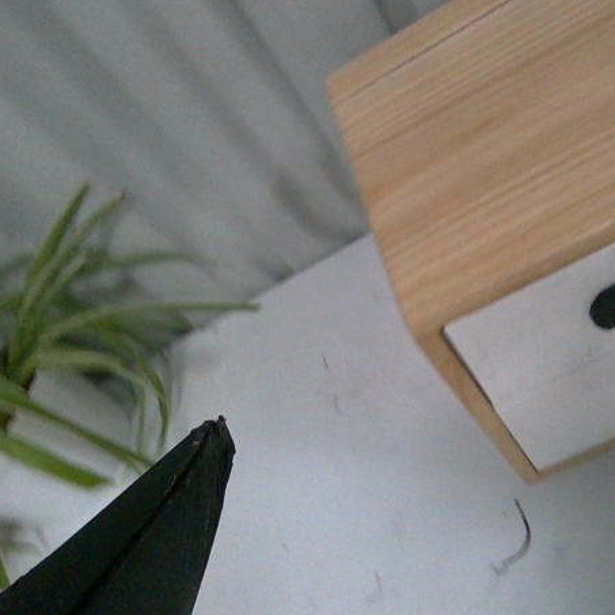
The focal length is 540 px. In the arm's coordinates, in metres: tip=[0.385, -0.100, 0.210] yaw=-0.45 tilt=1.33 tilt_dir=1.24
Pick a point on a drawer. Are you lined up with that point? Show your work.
Drawer: pixel (560, 357)
Spot straight below the gripper: (525, 549)
Error right in the picture ≈ 0.020 m
Error up in the picture ≈ 0.108 m
Picture right, in the arm's axes = (cos(yaw), sin(yaw)) = (cos(-0.45), sin(-0.45)) = (0.900, -0.435)
Picture up, in the arm's axes = (-sin(yaw), cos(yaw)) = (0.435, 0.900)
Move = error right × picture right + error up × picture up = 0.020 × (0.900, -0.435) + 0.108 × (0.435, 0.900) = (0.065, 0.088) m
Target = tip + move = (0.385, -0.100) + (0.065, 0.088) = (0.450, -0.012) m
Distance to move = √(0.065² + 0.088²) = 0.109 m
Lined up (within 0.02 m)? 0.109 ≥ 0.02, so no
